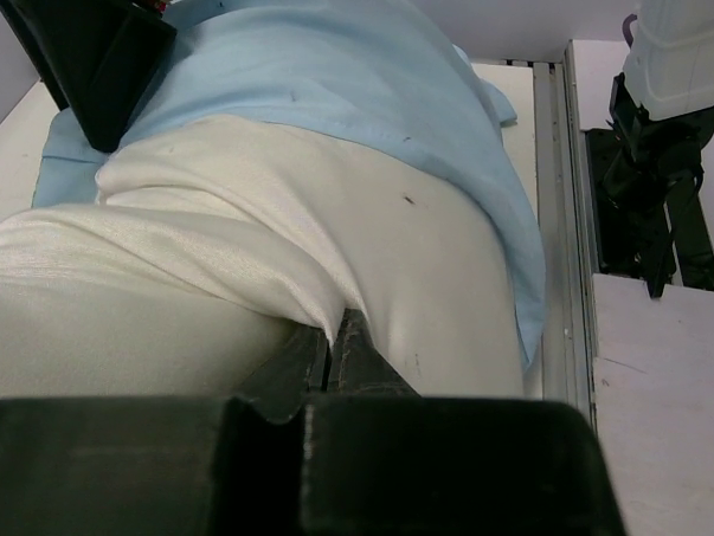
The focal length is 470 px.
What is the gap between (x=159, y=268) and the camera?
122 millimetres

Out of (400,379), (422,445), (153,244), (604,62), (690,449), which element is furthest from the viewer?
(604,62)

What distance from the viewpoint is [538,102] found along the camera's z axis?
60.2cm

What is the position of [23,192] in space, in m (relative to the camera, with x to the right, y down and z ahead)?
(-0.400, -0.091, 0.550)

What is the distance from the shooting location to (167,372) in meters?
0.111

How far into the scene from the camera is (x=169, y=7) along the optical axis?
248 mm

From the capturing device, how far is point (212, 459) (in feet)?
0.119

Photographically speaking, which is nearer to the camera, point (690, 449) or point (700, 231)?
point (690, 449)

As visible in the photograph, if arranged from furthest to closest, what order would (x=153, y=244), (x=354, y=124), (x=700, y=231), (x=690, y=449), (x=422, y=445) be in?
(x=700, y=231) > (x=690, y=449) > (x=354, y=124) > (x=153, y=244) > (x=422, y=445)

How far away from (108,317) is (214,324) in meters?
0.025

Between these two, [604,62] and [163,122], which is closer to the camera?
[163,122]

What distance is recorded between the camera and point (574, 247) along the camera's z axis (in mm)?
479

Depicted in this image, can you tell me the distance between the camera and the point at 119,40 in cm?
22.8

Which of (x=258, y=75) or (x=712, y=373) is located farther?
(x=712, y=373)

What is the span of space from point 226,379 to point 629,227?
1.588ft

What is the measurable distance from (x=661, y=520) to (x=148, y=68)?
0.462 metres

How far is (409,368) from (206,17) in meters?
0.223

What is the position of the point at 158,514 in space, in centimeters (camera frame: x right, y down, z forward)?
(-1.3, 1.6, 3.0)

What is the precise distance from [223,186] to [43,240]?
0.187 feet

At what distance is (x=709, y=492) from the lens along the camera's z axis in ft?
1.161

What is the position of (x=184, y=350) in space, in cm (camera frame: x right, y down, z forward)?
(-4.3, 2.0, 11.4)

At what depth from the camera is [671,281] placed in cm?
45.4

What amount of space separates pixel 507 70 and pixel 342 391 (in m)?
0.664
